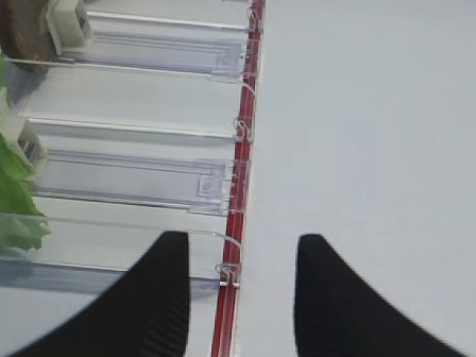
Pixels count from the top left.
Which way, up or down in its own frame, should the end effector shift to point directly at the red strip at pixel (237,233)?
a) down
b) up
a) down
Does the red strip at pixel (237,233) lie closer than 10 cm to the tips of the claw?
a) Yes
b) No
b) No
